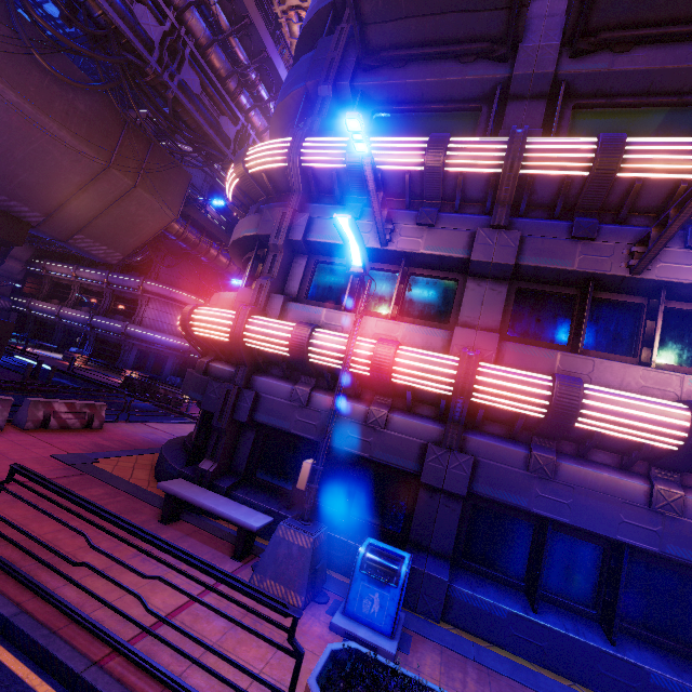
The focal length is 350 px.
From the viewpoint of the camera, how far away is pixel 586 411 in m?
5.60

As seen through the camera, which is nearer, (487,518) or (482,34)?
(487,518)

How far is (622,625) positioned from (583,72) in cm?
1107

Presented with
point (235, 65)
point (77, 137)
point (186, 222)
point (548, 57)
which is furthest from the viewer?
point (186, 222)

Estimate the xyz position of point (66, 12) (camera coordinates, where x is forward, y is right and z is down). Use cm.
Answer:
(1152, -930, -1110)

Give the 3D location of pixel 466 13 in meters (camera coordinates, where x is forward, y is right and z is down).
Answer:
(7.96, 2.77, -7.65)

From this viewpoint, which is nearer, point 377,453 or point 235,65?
point 377,453

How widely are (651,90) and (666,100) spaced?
0.39m

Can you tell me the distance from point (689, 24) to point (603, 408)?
811 cm

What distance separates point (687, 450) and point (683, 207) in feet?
11.9

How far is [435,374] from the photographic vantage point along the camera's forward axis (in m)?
6.43

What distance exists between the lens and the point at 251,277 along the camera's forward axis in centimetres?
948

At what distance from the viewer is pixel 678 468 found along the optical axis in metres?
5.69

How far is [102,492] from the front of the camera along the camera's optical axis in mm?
7723

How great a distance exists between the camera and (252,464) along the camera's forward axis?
28.2 ft

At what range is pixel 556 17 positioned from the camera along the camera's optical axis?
26.3 feet

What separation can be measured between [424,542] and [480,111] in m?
10.4

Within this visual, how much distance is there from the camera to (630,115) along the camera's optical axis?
311 inches

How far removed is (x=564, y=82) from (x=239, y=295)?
9.13m

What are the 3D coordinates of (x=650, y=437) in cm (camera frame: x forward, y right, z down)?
(538, 474, 142)

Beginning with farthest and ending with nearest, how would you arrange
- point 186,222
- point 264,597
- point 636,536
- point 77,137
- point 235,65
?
point 186,222, point 235,65, point 77,137, point 636,536, point 264,597

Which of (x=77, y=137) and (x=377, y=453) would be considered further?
(x=77, y=137)

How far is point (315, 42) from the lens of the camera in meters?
11.7
